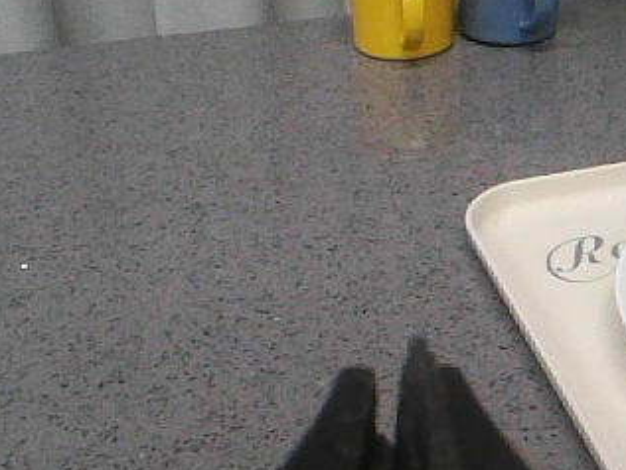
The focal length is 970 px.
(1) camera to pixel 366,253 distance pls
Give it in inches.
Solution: 16.7 in.
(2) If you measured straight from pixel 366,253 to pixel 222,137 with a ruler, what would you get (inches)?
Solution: 5.9 in.
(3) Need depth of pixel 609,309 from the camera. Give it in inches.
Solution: 14.6 in.
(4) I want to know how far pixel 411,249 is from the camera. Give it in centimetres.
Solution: 42.5 cm.
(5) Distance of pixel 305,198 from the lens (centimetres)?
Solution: 47.3 cm.
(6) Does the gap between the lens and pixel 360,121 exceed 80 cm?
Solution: No.
